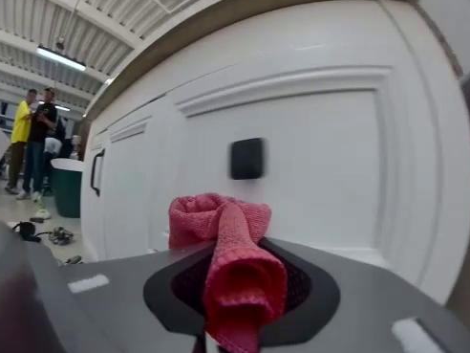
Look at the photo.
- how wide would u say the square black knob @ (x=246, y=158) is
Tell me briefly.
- Just about 1.2 inches.
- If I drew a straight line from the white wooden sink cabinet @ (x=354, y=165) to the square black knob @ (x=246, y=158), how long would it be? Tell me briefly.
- Roughly 3.4 inches.
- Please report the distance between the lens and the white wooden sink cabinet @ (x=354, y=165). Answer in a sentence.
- It's 3.7 inches away.
